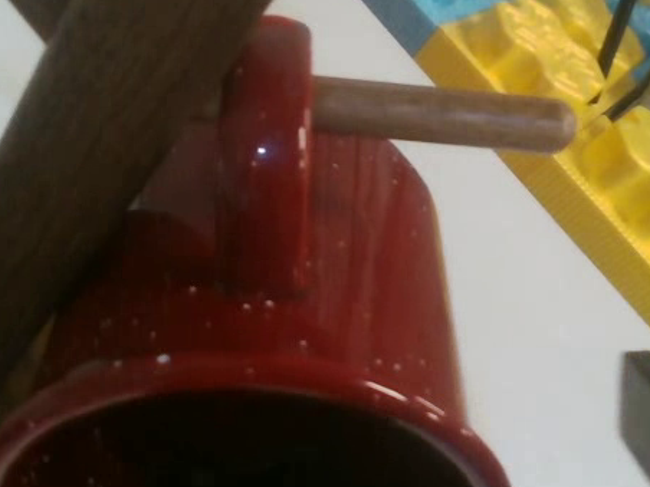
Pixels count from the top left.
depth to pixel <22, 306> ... 176 mm
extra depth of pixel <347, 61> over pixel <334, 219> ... 301 mm
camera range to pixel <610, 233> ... 746 mm
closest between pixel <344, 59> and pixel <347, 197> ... Pixel <347, 197>
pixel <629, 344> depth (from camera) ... 457 mm
